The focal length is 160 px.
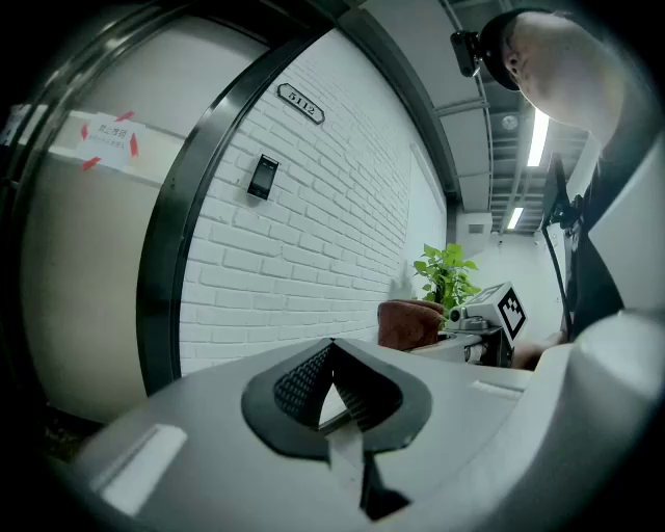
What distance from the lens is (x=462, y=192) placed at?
7.796 ft

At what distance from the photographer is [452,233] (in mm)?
2959

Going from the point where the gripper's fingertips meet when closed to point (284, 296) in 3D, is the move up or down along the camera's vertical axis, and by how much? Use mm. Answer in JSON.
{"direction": "down", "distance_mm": 71}

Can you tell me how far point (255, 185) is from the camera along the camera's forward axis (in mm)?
443

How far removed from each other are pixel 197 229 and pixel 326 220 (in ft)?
1.637

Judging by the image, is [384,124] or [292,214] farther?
[384,124]

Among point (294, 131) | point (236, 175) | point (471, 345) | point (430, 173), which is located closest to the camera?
point (471, 345)

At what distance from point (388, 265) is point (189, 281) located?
1.133 metres

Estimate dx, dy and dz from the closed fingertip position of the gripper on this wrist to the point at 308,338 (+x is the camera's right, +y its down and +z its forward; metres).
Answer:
(-0.123, 0.287, 0.569)

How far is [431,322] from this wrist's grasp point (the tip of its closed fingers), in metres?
0.096

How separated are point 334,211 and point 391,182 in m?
0.699

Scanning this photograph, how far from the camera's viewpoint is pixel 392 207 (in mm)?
1124

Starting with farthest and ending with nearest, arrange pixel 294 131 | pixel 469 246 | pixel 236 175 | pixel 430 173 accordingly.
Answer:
pixel 469 246, pixel 430 173, pixel 294 131, pixel 236 175

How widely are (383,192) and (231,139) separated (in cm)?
95.4

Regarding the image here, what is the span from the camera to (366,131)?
85.3cm

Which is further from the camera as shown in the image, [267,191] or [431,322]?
[267,191]

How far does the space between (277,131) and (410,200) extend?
53.15 inches

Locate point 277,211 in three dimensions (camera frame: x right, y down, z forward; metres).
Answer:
(-0.200, -0.193, 0.535)

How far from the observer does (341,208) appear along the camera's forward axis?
0.750 meters

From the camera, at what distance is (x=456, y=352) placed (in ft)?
0.421

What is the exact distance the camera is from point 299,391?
70mm

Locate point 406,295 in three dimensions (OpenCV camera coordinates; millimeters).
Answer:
(741, 313, 1476)

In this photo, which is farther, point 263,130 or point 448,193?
point 448,193

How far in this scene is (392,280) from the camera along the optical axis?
1.206 m

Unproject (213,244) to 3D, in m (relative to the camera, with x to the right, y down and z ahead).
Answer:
(-0.357, -0.059, 0.402)

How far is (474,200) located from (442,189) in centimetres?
70.9

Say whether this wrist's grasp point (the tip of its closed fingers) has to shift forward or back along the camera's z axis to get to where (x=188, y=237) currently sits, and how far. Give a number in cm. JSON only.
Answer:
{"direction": "forward", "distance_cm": 22.7}
